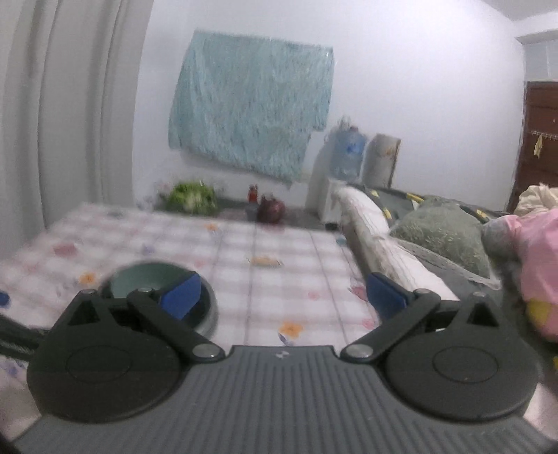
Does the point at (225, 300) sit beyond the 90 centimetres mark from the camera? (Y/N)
N
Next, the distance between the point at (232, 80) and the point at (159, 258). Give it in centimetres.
193.2
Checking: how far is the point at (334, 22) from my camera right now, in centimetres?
176.4
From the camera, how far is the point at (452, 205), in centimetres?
74.4
